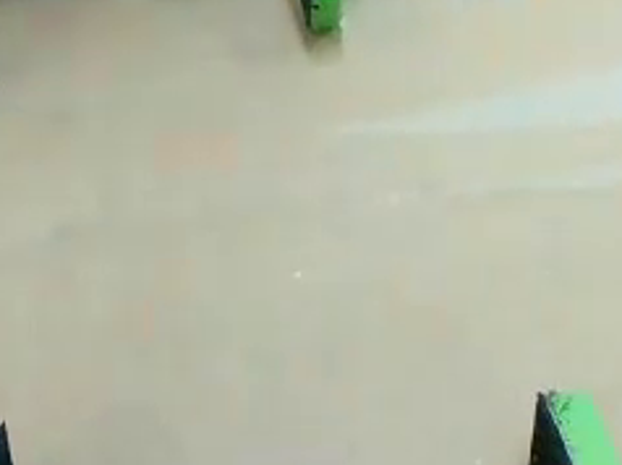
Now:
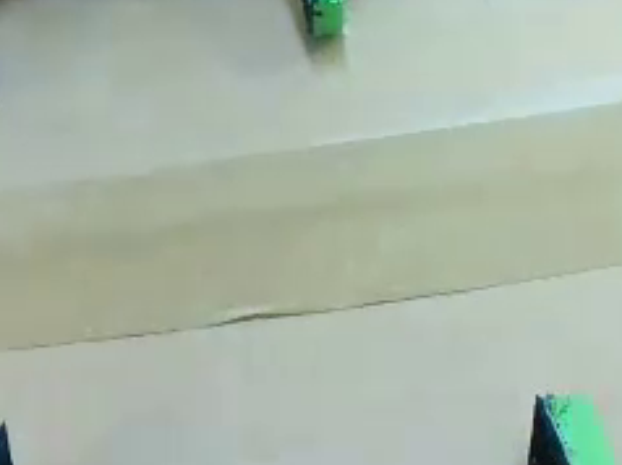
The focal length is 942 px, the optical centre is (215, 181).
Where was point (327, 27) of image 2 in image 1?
[325, 21]
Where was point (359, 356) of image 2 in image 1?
[357, 353]
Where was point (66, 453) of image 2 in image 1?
[60, 450]
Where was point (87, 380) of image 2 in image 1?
[81, 376]
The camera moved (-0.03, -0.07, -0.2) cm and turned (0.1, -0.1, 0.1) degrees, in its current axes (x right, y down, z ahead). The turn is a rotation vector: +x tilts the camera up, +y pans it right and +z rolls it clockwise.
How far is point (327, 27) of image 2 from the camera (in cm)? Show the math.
Same point in image 1: (325, 21)
Lens distortion: small
Corrected for the turn = (325, 21) rotated by (-0.1, 0.1, -0.1) degrees = (326, 22)
Shift in y = 22 - 27 = -5 px, too small to triangulate
Depth by eye ≈ 21.9 cm
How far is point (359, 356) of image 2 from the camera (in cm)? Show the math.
Same point in image 1: (357, 353)
Lens distortion: small
Corrected for the turn = (357, 353) rotated by (-0.1, 0.1, -0.1) degrees = (359, 354)
Shift in y = 354 - 356 = -2 px, too small to triangulate
Depth by eye ≈ 16.4 cm
